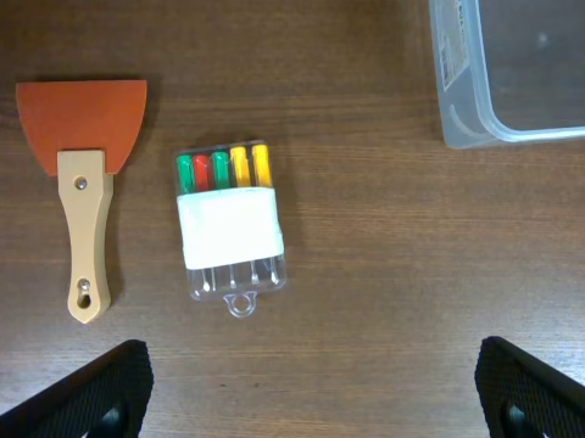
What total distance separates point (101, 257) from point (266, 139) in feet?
0.510

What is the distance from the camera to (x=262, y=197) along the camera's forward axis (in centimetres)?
28.6

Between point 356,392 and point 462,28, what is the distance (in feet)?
0.870

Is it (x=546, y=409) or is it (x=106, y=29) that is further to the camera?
(x=106, y=29)

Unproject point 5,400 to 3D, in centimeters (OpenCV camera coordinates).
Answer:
(-22.4, 14.3, 32.1)

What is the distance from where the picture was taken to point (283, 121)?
310 mm

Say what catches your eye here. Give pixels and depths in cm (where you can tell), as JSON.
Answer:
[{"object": "clear pack", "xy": [230, 225]}, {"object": "scraper", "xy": [83, 184], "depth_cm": 30.4}]

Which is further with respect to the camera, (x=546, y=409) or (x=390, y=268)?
(x=390, y=268)

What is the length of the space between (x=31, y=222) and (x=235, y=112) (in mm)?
182

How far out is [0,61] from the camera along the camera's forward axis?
32.2cm

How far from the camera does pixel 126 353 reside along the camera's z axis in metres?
0.087

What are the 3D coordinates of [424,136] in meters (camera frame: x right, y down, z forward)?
(0.104, -0.064, 0.304)

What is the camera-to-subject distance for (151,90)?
316mm

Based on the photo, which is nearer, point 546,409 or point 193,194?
point 546,409

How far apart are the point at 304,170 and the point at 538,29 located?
217 millimetres

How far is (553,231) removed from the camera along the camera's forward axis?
29.9 centimetres

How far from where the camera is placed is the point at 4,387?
0.321 metres

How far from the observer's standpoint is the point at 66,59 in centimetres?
31.9
